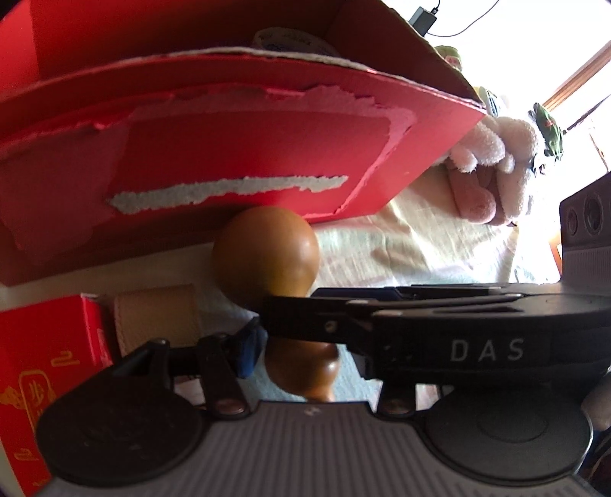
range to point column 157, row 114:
67 mm.
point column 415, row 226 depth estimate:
253 mm.
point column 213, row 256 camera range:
137 mm.
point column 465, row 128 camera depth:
140 mm.
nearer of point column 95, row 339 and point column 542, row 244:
Point column 95, row 339.
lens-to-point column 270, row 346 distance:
126 mm.
